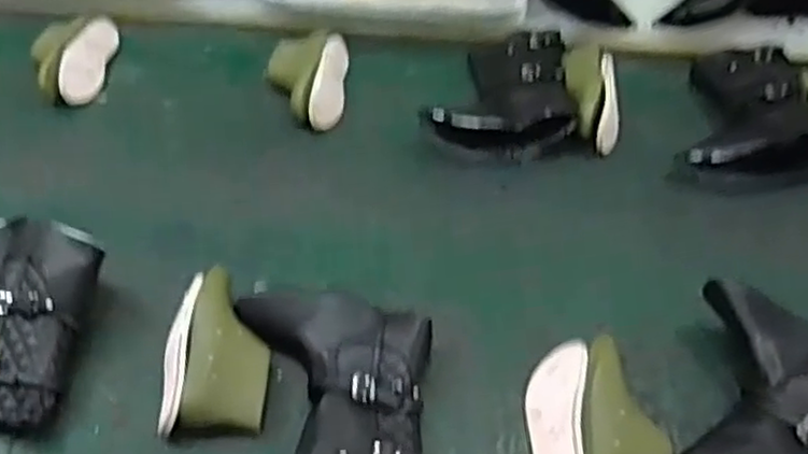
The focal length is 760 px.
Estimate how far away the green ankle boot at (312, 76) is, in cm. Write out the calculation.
Endpoints: (315, 32), (315, 132)
Physical span ≈ 13.8 cm
Span in the image = 132 − 32 = 100 px
Distance = focal length × physical span ÷ span in the image = 760 × 13.8 ÷ 100 = 104.9 cm
